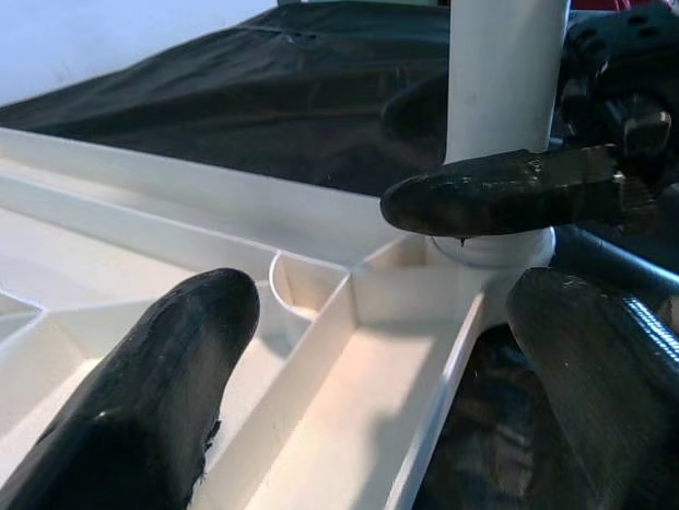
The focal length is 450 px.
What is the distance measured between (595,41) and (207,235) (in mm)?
170

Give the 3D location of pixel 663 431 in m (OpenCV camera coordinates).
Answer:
(0.043, 0.023, 0.058)

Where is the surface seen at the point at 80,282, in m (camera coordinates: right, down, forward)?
(-0.136, 0.015, 0.234)

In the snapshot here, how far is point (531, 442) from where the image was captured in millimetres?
151

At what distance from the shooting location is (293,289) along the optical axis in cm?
20.4

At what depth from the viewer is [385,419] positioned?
161mm

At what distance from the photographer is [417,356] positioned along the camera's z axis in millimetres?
181

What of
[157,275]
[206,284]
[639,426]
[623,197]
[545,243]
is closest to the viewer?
[639,426]

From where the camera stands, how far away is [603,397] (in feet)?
0.225

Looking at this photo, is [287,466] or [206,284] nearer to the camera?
[206,284]

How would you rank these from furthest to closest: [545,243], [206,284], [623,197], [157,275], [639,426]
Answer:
[157,275]
[545,243]
[623,197]
[206,284]
[639,426]

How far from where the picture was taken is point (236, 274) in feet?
0.308

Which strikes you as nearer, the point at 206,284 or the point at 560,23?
the point at 206,284

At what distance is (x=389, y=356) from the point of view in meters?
0.182

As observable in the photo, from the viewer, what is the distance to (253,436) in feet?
0.461

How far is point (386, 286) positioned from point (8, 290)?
185 mm

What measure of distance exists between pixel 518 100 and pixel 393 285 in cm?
8.6

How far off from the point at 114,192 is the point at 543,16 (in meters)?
0.292

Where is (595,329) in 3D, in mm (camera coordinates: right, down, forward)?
(42, 12, 72)

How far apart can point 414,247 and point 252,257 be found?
7.3 centimetres

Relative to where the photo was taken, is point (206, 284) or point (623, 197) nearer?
point (206, 284)

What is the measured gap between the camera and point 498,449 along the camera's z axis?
0.151 meters
